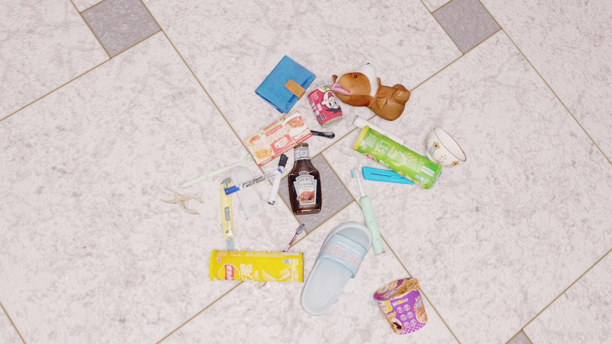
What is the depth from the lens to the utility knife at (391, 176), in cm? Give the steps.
Edges: (362, 175), (413, 182)
Actual span across the line of sight ≈ 13.1 cm
Apparent span = √((413 - 362)² + (182 - 175)²) = 51 px
Focal length ≈ 440 px
Distance from the camera = focal length × actual span / apparent span = 440 × 13.1 / 51 = 113.0 cm
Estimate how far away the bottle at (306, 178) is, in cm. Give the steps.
Edges: (301, 143), (307, 214)
Actual span across the line of sight ≈ 17.7 cm
Apparent span = √((307 - 301)² + (214 - 143)²) = 71 px
Distance from the camera = focal length × actual span / apparent span = 440 × 17.7 / 71 = 109.7 cm
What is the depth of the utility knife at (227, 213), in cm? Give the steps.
Edges: (225, 179), (229, 250)
Actual span across the line of sight ≈ 17.2 cm
Apparent span = √((229 - 225)² + (250 - 179)²) = 71 px
Distance from the camera = focal length × actual span / apparent span = 440 × 17.2 / 71 = 106.6 cm
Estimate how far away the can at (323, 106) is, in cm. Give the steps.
Edges: (317, 87), (334, 124)
Actual span across the line of sight ≈ 10.2 cm
Apparent span = √((334 - 317)² + (124 - 87)²) = 41 px
Distance from the camera = focal length × actual span / apparent span = 440 × 10.2 / 41 = 109.5 cm
